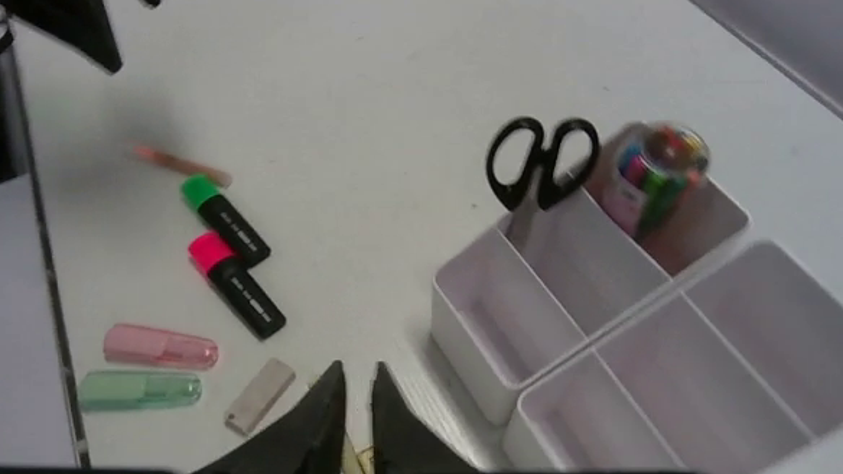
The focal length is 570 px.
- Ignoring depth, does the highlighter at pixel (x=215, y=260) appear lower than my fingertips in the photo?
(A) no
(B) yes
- (A)
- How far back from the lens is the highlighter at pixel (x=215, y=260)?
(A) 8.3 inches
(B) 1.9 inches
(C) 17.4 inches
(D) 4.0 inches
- (C)
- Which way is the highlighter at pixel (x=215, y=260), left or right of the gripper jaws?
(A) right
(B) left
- (B)
